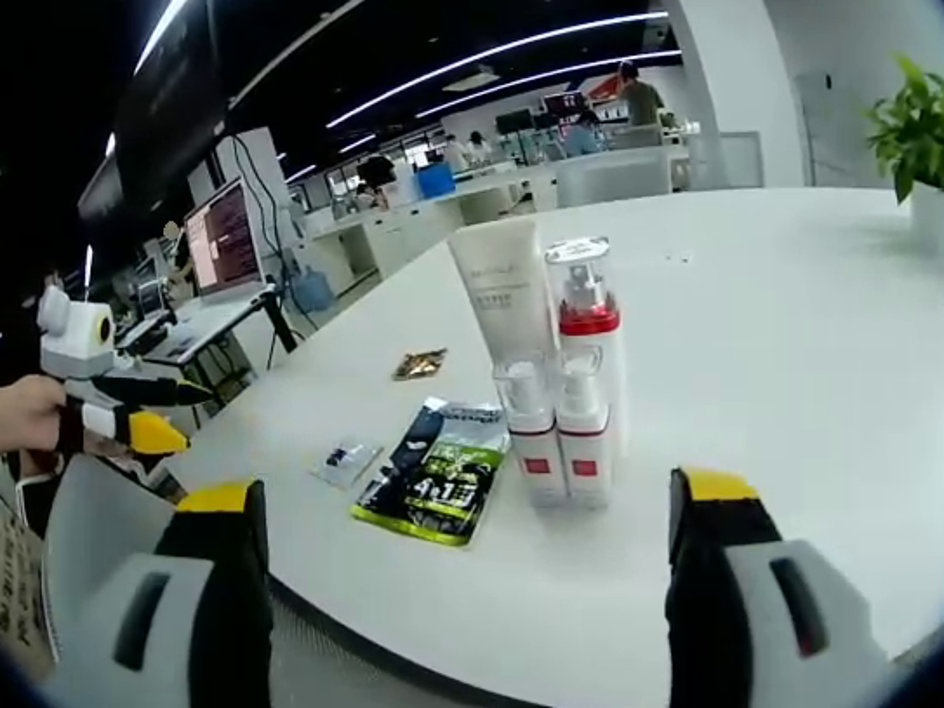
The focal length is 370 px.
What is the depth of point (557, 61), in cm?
447.4
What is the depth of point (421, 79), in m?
4.236
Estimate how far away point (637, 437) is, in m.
0.260
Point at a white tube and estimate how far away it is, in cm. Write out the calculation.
Position in the image: (498, 256)
Edges: (472, 301), (545, 285)
Size in pixels = √((545 − 472)² + (301 − 285)²) = 75 px
Real size ≈ 4.8 cm
Distance from the camera = focal length × real size ÷ size in pixels = 370 × 4.8 ÷ 75 = 23.7 cm
